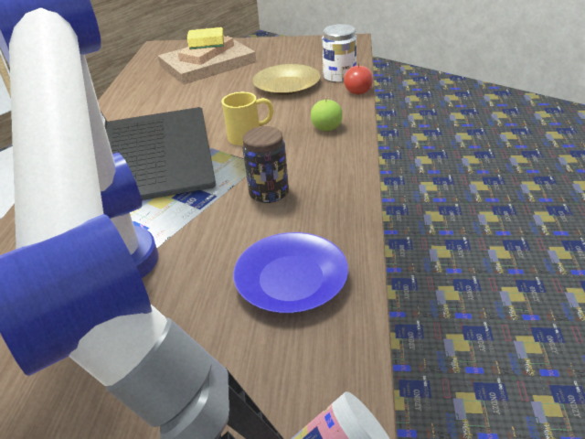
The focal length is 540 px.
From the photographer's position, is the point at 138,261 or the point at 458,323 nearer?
the point at 138,261

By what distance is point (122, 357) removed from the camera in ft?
1.295

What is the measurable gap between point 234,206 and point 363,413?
0.551 metres

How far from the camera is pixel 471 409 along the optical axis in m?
1.627

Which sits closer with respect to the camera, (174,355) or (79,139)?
(174,355)

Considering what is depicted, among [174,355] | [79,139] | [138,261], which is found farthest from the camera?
[138,261]

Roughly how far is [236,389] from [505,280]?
1743 mm

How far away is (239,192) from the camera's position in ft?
3.281

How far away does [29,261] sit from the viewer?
37.5cm

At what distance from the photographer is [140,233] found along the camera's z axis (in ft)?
2.844

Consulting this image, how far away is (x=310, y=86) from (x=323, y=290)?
2.158 ft

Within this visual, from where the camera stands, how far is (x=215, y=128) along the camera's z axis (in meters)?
1.200

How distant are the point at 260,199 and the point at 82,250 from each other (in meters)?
0.586

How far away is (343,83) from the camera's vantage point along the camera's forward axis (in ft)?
4.385

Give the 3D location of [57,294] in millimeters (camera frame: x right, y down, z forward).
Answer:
(-160, 51, 368)

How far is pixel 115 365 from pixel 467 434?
4.683 feet

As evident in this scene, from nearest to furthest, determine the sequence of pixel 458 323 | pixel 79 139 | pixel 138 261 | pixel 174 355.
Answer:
pixel 174 355 < pixel 79 139 < pixel 138 261 < pixel 458 323

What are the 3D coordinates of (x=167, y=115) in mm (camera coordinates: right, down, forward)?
(-285, -237, 1237)

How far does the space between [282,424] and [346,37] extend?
3.069 feet

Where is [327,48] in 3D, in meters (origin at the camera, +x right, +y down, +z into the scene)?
(0.084, -0.407, 1.295)

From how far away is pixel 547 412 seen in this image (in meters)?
1.602

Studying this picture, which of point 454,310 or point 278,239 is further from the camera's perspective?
point 454,310

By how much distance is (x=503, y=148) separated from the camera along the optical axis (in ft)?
9.003
